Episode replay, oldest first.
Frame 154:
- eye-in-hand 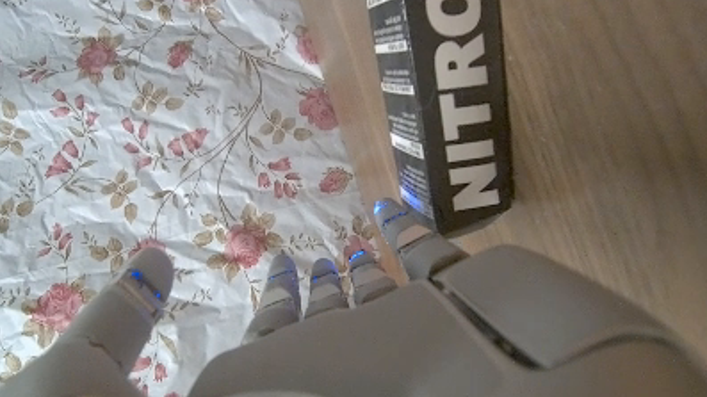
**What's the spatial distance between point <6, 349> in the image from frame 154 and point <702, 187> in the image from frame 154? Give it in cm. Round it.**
I'd say 62 cm.

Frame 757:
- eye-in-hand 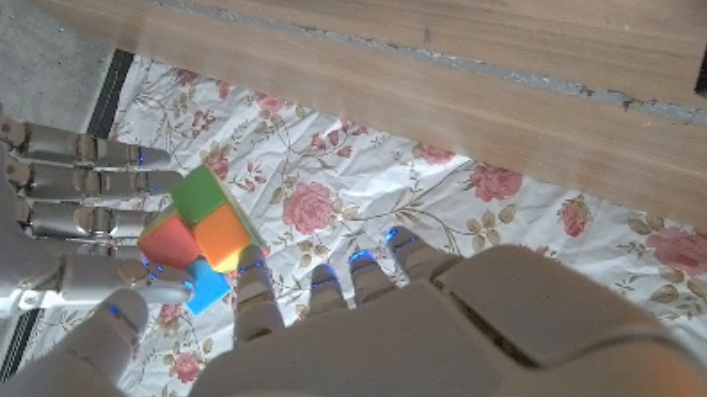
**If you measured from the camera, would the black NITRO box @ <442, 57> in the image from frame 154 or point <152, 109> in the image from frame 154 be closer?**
The black NITRO box @ <442, 57> in the image from frame 154 is in front.

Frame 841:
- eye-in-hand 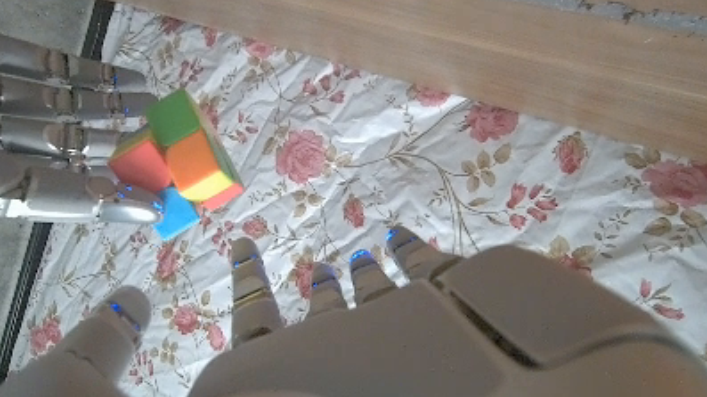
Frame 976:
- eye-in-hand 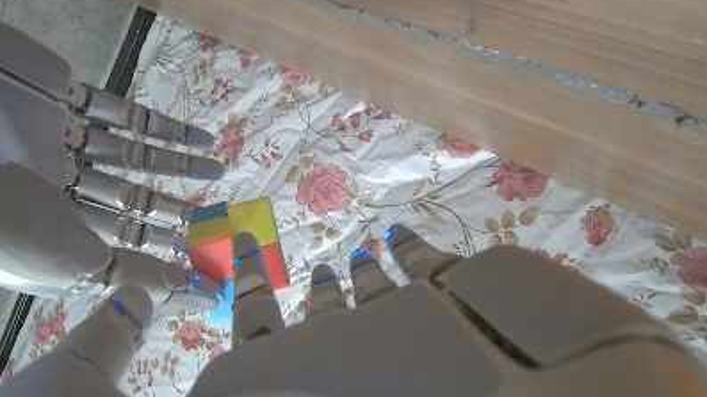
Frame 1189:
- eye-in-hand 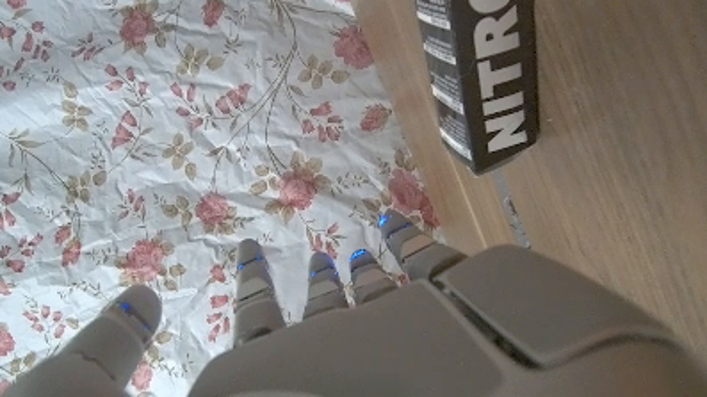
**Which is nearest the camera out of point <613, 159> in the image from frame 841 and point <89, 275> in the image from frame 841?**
Point <613, 159> in the image from frame 841 is closer.

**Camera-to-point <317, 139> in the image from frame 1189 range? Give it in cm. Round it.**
56 cm, roughly.

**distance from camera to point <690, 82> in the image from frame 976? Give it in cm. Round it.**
24 cm, roughly.

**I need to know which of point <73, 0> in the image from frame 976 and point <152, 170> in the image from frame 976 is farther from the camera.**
Point <73, 0> in the image from frame 976 is farther.

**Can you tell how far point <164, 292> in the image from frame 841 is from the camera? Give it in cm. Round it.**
Maybe 66 cm.

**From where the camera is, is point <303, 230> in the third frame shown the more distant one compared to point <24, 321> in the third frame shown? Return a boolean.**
False

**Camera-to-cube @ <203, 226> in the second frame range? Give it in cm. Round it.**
About 20 cm from the camera.

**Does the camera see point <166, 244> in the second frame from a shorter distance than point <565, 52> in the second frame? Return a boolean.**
True

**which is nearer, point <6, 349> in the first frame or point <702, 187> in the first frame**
Pretty sure it's point <702, 187> in the first frame.

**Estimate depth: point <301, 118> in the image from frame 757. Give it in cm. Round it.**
65 cm, roughly.

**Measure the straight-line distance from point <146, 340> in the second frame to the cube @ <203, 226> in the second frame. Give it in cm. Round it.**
It's about 60 cm.

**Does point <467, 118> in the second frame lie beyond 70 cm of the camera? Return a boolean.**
False

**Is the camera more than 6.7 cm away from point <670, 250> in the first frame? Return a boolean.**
True

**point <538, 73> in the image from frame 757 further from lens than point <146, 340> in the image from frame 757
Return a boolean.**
False

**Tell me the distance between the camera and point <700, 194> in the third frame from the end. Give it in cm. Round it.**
It's 48 cm away.

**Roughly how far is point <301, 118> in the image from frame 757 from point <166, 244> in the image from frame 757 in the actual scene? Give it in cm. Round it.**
Just about 48 cm.

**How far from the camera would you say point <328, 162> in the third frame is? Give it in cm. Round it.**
Maybe 60 cm.

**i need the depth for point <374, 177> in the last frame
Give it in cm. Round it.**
Roughly 57 cm from the viewpoint.

